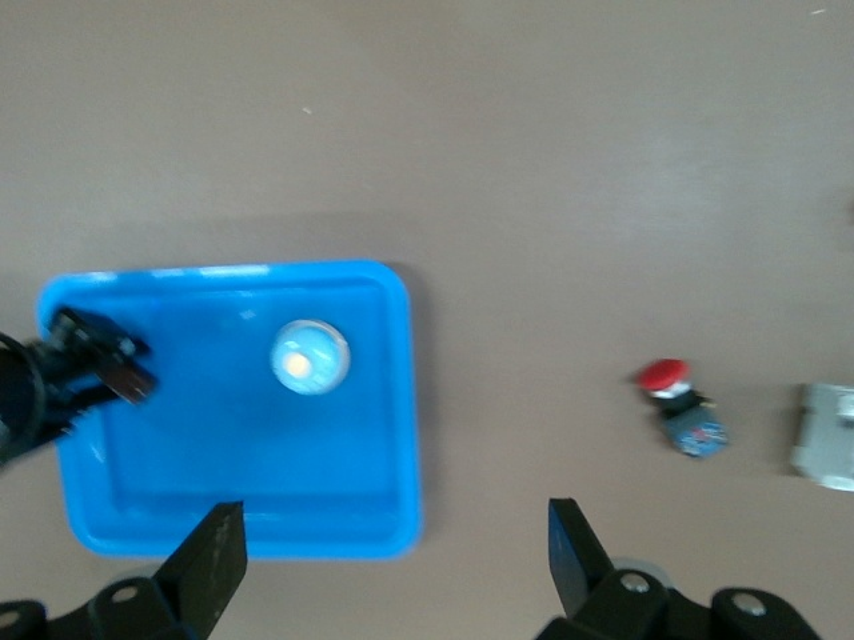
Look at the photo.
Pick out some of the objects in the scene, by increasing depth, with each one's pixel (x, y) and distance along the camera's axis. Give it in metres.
small bottle with red cap: [690, 423]; 0.412 m
blue plastic tray: [334, 474]; 0.477 m

